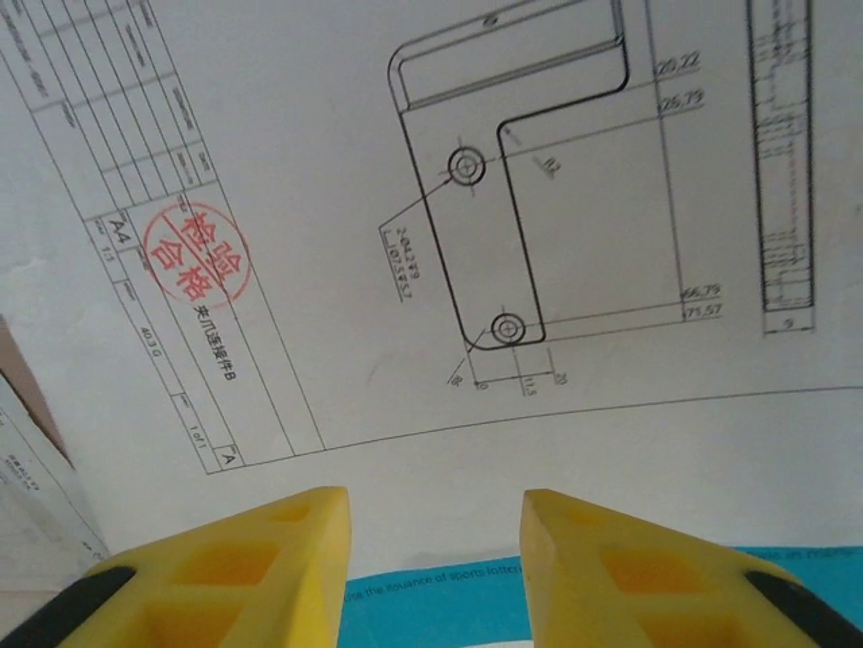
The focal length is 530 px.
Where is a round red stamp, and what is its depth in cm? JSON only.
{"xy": [196, 250], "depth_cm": 13.3}
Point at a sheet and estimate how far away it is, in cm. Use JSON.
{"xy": [441, 259], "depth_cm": 11.6}
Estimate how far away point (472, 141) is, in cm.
10.3
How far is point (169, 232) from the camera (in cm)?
13.2
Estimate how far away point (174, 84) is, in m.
0.115
